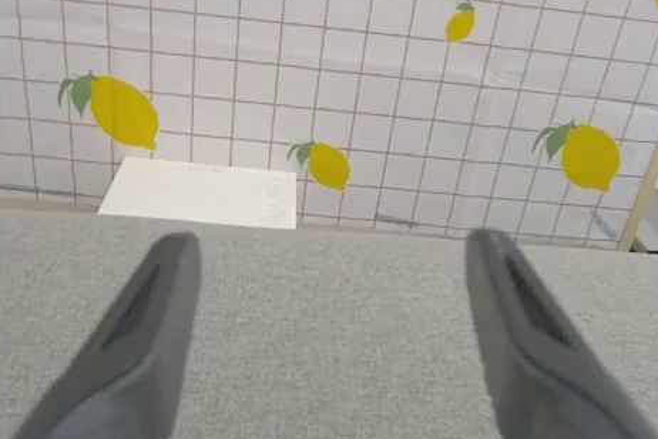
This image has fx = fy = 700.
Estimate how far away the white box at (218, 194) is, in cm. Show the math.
Physical size ≈ 22.3 cm
Endpoints: (111, 185), (298, 201)
Apparent size = √((298 − 111)² + (201 − 185)²) = 188 px
Distance = focal length × physical size ÷ apparent size = 700 × 22.3 ÷ 188 = 83.0 cm
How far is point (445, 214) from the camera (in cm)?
94.1
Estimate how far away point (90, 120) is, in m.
0.863
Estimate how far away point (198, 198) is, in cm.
82.4
